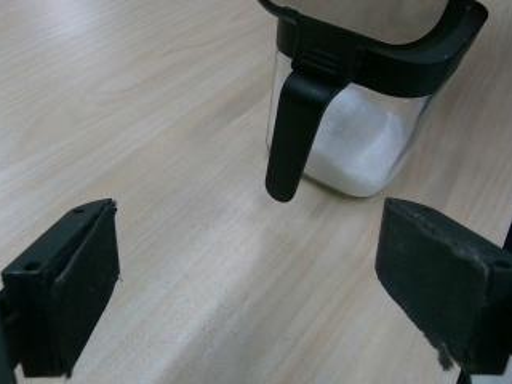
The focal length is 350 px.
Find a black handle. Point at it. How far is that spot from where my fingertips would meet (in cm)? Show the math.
Where the fingertips would meet: pixel (250, 215), depth ≈ 11.4 cm
Black handle: pixel (306, 95), depth ≈ 13.1 cm
Forward = object depth − fingertip depth = 13.1 − 11.4 = 1.7 cm
Right of the fingertips ≈ 2.3 cm
Down from the fingertips ≈ -4.4 cm
Straight-line distance = √(forward² + right² + down²) = √(1.7² + 2.3² + (-4.4)²) = 5.2 cm
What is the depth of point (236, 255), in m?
0.17
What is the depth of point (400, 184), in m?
0.20
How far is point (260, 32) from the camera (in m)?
0.31
